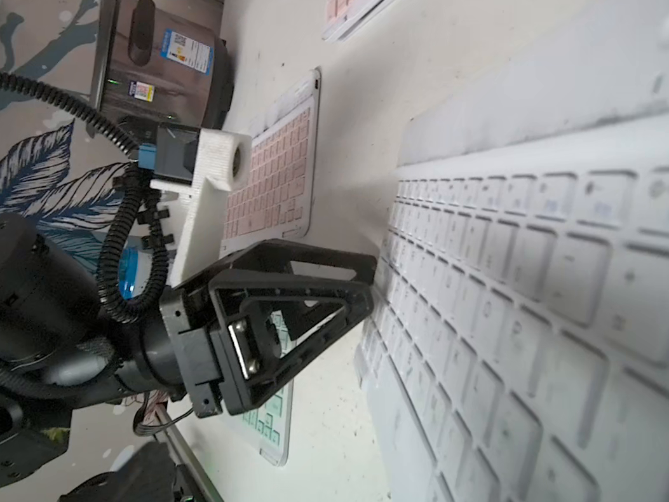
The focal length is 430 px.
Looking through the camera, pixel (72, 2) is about 70.2cm away.
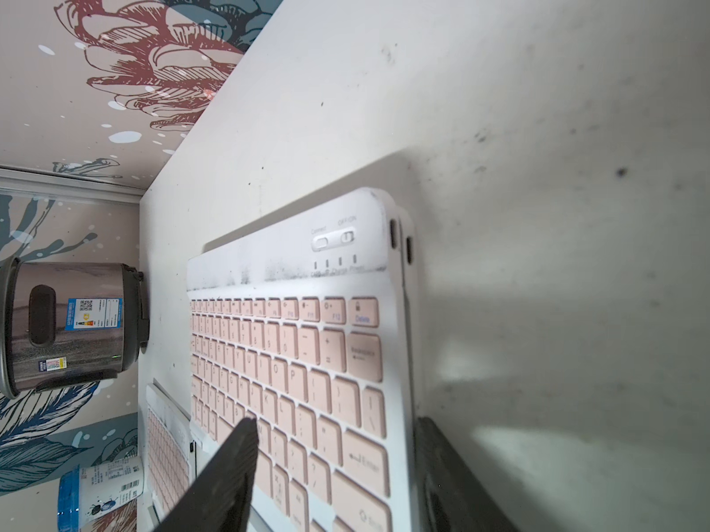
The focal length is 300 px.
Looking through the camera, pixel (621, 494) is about 7.0cm away.
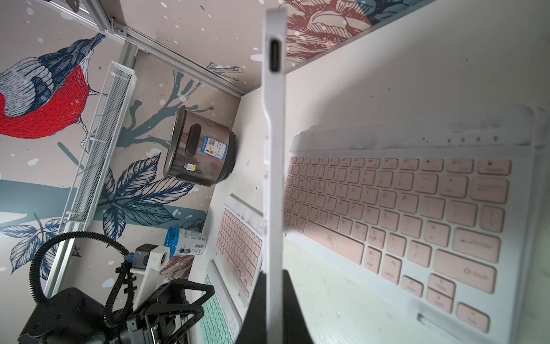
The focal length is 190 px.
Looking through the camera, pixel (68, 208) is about 57.7cm away.
